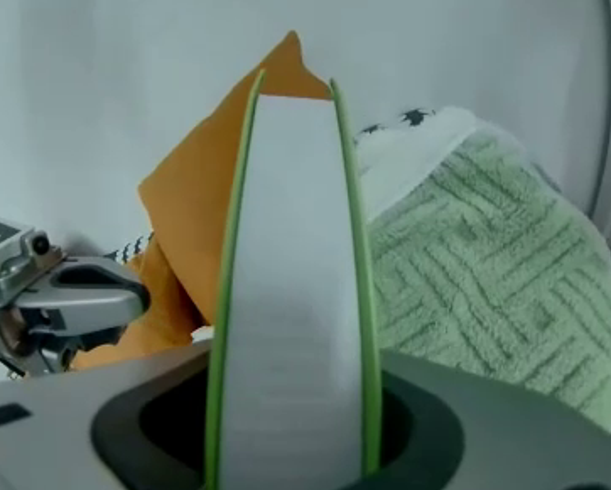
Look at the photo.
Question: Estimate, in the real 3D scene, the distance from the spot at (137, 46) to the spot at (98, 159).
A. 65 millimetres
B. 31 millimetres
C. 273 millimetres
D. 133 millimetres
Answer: C. 273 millimetres

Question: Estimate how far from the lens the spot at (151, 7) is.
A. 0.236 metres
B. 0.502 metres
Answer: A. 0.236 metres

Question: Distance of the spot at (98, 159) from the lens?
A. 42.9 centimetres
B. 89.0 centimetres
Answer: A. 42.9 centimetres

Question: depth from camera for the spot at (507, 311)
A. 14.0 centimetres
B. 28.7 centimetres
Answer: A. 14.0 centimetres

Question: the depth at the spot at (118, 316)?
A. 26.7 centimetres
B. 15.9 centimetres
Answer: B. 15.9 centimetres

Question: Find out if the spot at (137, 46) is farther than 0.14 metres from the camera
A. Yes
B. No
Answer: A. Yes

